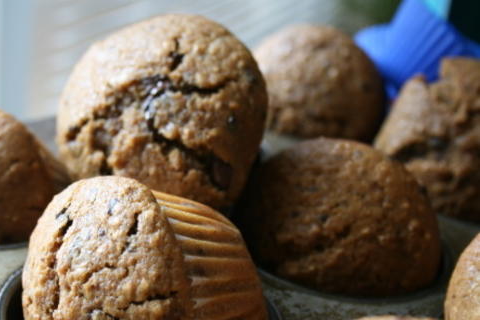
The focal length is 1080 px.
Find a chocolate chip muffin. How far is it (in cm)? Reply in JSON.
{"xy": [165, 109], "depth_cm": 38.3}
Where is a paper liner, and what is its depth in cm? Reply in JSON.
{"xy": [217, 290], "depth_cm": 33.2}
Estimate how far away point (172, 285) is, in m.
0.32
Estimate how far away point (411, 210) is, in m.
0.40
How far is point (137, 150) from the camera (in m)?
0.38
